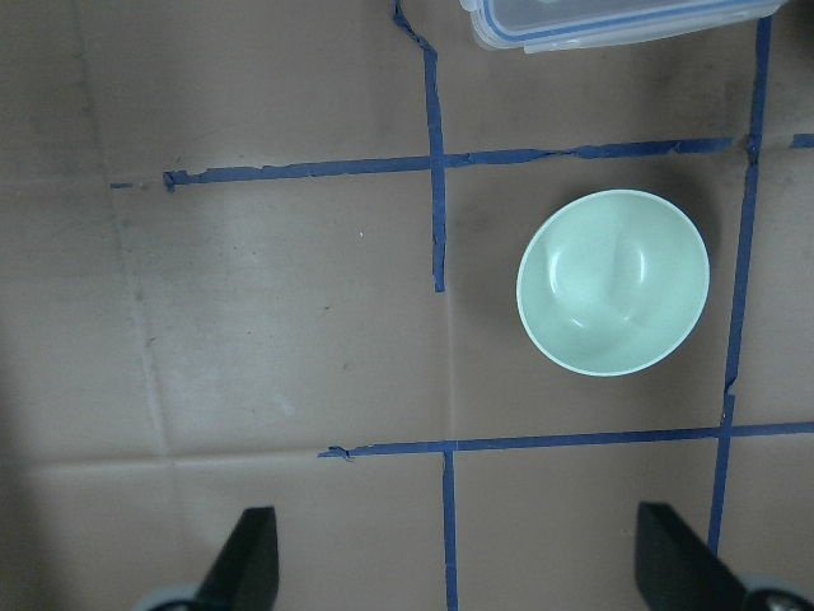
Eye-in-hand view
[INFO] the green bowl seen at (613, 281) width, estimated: 13.5 centimetres
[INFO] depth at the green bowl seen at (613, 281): 46.6 centimetres
